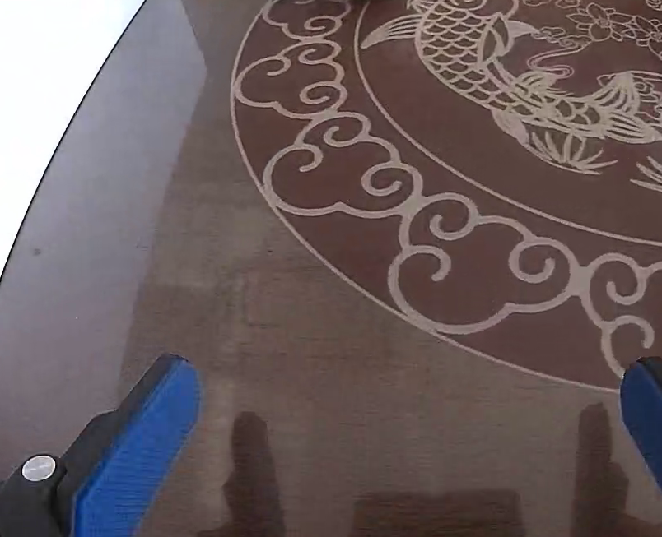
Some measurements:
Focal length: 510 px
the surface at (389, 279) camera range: 147 millimeters
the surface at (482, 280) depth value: 141 millimeters
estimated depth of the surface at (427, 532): 110 millimeters
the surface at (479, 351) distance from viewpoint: 131 millimeters
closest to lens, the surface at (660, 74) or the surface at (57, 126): The surface at (660, 74)
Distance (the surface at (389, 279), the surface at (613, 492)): 87 millimeters
